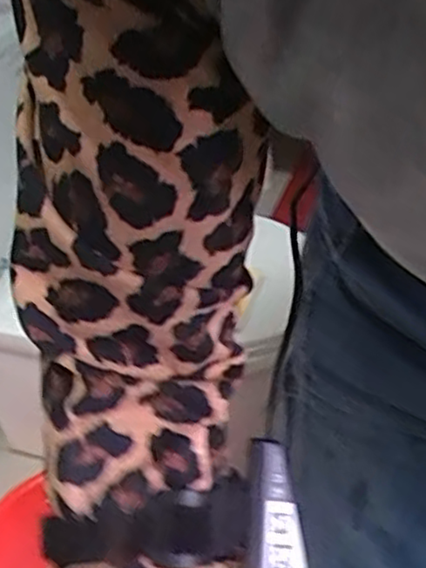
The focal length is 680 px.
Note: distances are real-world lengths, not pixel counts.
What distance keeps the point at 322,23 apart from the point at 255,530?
0.229 meters

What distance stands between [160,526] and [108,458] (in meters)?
0.039

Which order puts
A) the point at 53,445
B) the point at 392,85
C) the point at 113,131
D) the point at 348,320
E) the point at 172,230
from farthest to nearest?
the point at 348,320
the point at 53,445
the point at 172,230
the point at 113,131
the point at 392,85

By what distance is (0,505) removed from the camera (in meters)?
1.125

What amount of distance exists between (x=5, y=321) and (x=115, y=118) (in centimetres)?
92.4

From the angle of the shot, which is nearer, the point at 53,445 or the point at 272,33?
the point at 272,33

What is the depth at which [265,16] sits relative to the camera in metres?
0.203

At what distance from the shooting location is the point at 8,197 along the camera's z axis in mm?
1100

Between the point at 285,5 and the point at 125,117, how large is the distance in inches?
2.69

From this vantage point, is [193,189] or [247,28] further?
[193,189]

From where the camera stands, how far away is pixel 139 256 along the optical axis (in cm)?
27.2

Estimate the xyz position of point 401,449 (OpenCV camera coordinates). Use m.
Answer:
(0.140, 0.124, 0.510)

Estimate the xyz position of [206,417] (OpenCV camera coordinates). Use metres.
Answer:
(-0.003, 0.063, 0.315)

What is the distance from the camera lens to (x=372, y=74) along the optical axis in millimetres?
198

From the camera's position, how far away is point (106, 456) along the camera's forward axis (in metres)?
0.297

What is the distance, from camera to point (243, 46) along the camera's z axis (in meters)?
0.214

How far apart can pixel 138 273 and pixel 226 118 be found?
0.236 ft

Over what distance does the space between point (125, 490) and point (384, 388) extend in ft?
0.887

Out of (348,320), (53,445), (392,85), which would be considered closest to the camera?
(392,85)

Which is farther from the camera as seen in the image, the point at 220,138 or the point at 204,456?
the point at 204,456

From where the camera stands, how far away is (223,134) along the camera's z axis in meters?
0.253

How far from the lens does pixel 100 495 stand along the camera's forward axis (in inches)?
11.49

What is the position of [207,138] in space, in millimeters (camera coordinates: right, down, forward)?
(-2, -52, 251)
